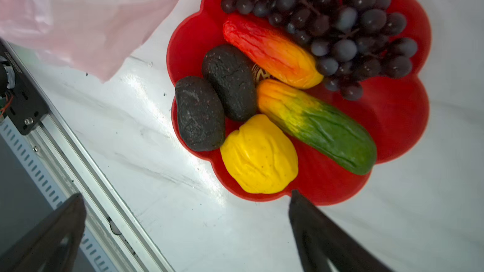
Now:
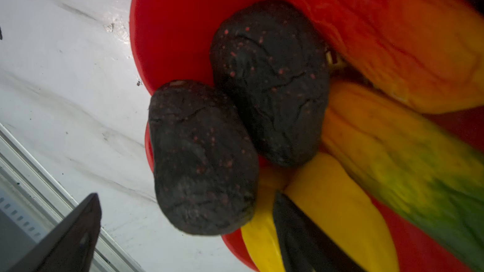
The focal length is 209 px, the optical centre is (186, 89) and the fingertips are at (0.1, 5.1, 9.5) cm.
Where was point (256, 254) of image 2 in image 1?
[227, 159]
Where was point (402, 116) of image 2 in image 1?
[286, 88]
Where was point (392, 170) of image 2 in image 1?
[286, 112]
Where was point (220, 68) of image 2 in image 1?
[205, 71]
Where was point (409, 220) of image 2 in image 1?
[300, 137]
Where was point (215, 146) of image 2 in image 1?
[202, 93]
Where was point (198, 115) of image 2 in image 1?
[195, 83]
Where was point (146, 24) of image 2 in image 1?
[173, 56]
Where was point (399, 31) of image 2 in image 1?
[270, 51]
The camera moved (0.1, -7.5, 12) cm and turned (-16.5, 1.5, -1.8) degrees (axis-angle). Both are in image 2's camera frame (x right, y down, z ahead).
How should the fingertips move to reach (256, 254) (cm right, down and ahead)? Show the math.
In image 1: (227, 159)
Lens distortion: small
Without the rotation = (227, 159) rotated by (16.5, -1.5, 1.8) degrees = (218, 97)
Disparity in y = 97 - 254 = -157 px
Pixels from centre = 97 - 89 = 8 px
Depth = (focal length * move down - pixels from centre * move ahead) / disparity = (209 * (-7.5) - 8 * 12) / (-157) = (-1567.5 - 96) / (-157) = -1663.5 / (-157) = 10.6 cm
Right of the camera ≈ 3.6 cm
Down from the camera ≈ 7.8 cm
Offset = (right, down, depth) - fingertips = (3.6, 7.8, 10.6) - (0.1, 5.1, 9.5) = (3.5, 2.7, 1.1) cm
Between the fingers? no
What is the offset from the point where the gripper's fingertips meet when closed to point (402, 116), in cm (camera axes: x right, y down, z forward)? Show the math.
In image 1: (286, 88)
Lens distortion: small
Without the rotation = (286, 88) rotated by (16.5, -1.5, 1.8) degrees = (284, 30)
Disparity in x = 284 - 402 = -118 px
Pixels from centre = 284 - 186 = 98 px
Depth = (focal length * move right - pixels from centre * move ahead) / disparity = (209 * 0.1 - 98 * 12) / (-118) = (20.9 - 1176) / (-118) = -1155.1 / (-118) = 9.8 cm
Right of the camera = (x - centre x) * depth / focal length = (402 - 186) * 9.8 / 209 = 10.1 cm
Down from the camera = (y - centre y) * depth / focal length = (116 - 89) * 9.8 / 209 = 1.3 cm
Offset = (right, down, depth) - fingertips = (10.1, 1.3, 9.8) - (0.1, 5.1, 9.5) = (10.0, -3.8, 0.3) cm
Between the fingers? no
